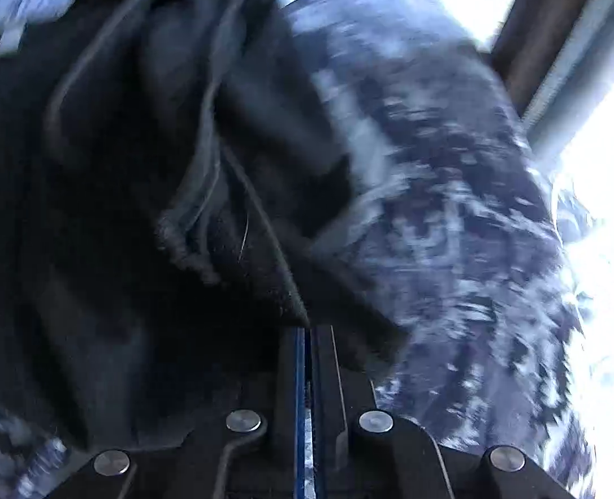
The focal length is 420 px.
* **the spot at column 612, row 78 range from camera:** 0.194 m
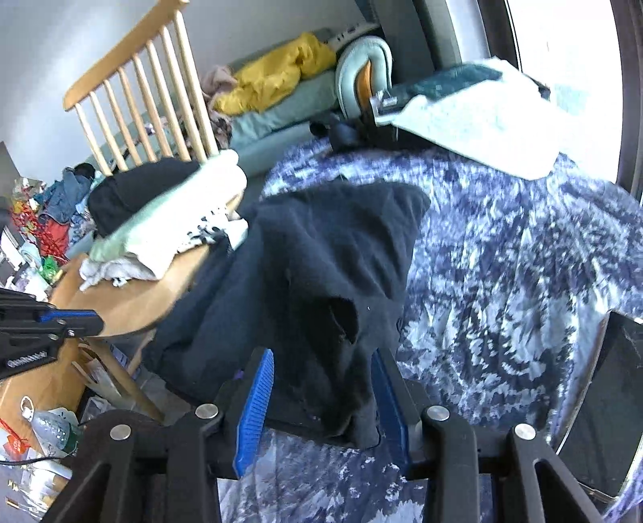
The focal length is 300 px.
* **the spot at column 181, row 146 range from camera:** 0.545 m
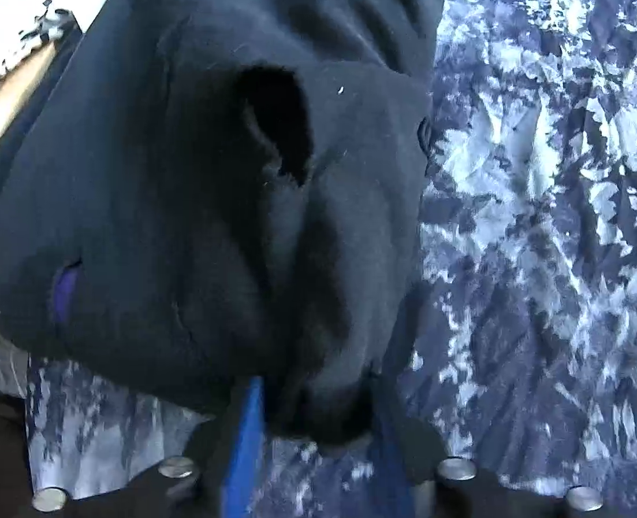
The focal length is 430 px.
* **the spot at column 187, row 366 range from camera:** 0.132 m
